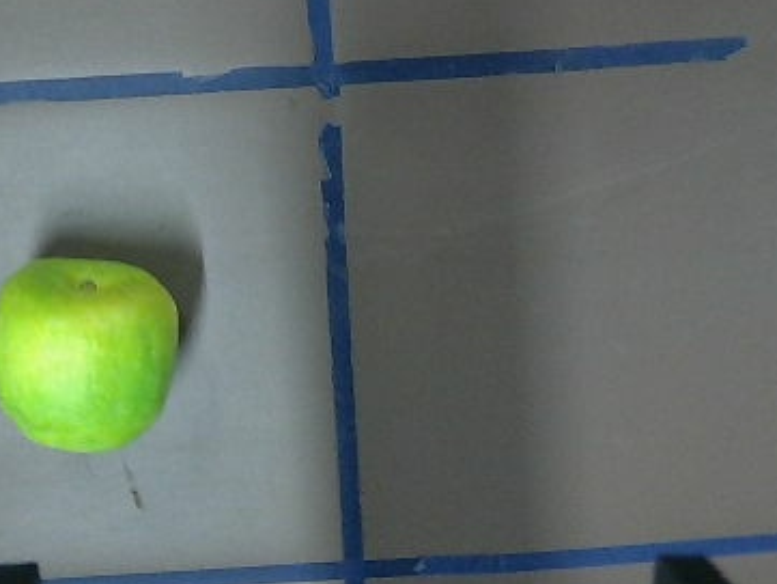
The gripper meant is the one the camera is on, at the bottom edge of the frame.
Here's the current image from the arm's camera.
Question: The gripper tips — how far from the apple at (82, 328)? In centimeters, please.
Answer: Around 24.3 cm.

